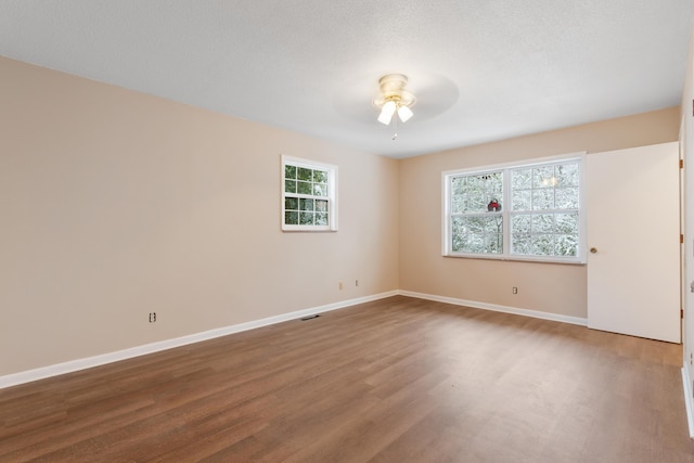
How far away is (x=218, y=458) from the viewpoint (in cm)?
173

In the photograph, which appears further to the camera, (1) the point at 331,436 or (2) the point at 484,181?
(2) the point at 484,181

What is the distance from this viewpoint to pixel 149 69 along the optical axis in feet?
9.18

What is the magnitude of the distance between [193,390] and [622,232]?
15.3ft

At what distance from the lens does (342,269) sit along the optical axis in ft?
17.2

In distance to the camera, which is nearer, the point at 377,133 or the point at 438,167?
the point at 377,133

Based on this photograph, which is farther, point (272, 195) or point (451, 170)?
point (451, 170)

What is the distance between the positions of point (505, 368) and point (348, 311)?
246 cm

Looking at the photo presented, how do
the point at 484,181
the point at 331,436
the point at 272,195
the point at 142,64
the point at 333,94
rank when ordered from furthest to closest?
the point at 484,181 → the point at 272,195 → the point at 333,94 → the point at 142,64 → the point at 331,436

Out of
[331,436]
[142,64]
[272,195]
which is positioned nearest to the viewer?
[331,436]

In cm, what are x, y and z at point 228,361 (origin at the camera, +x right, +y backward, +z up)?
(-110, -303, -121)

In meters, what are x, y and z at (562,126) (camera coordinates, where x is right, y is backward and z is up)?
(2.80, -4.24, 1.37)

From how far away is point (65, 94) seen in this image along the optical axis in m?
2.83

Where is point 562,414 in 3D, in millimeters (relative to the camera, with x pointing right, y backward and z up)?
(1399, -2117, -1191)

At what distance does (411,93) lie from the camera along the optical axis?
3182 mm

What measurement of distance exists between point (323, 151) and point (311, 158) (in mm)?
279

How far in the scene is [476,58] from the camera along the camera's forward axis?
258cm

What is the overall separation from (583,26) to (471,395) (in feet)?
8.75

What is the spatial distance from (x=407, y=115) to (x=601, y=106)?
7.43 ft

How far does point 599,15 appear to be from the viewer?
2082mm

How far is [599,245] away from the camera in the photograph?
388cm

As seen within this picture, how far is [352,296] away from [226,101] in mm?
3432

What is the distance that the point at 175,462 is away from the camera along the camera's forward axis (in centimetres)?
170
